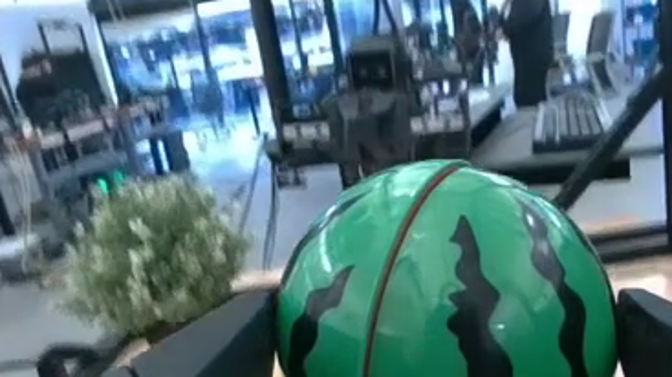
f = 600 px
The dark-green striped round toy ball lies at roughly 3.5 inches from the camera.
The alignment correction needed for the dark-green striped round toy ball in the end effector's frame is 0.1 inches to the left and 0.5 inches up.
